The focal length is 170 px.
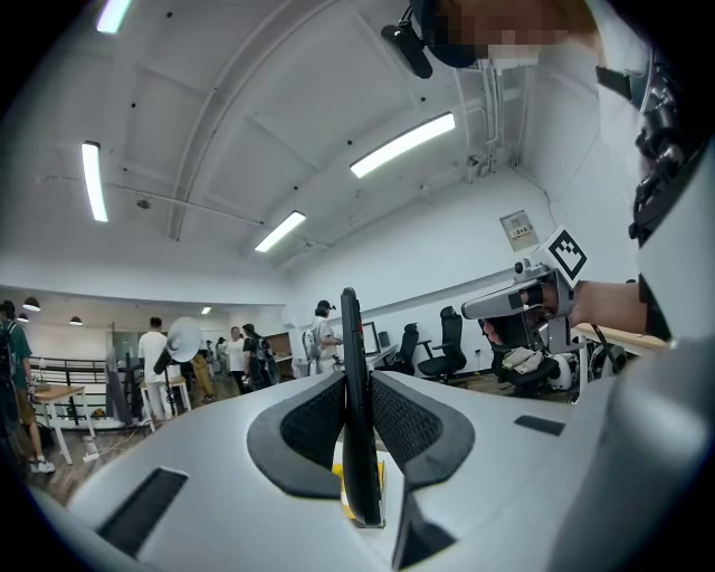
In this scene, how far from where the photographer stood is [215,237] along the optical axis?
2812mm

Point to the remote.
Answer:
(351,413)

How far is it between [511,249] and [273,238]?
3.69 meters

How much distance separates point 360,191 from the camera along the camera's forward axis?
8.530ft

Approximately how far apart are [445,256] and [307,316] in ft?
10.57

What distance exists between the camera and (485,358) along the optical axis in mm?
2124

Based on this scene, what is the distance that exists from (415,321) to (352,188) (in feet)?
8.09

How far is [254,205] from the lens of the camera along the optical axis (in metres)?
2.42

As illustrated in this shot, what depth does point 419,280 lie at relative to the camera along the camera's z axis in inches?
105.87

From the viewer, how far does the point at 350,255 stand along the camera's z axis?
342.0cm

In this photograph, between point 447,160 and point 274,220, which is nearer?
point 447,160

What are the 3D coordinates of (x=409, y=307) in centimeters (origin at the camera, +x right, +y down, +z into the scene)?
(91.1, 31.5, 285.0)

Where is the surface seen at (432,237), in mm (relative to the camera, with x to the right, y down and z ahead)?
(1260, -871, 2598)

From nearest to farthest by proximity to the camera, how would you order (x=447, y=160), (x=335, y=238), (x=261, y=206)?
(x=447, y=160) < (x=261, y=206) < (x=335, y=238)

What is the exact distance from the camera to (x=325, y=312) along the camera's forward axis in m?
2.37

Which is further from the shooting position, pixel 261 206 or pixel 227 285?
pixel 227 285

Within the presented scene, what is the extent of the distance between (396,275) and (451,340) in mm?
1403

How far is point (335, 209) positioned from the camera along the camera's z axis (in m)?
2.91
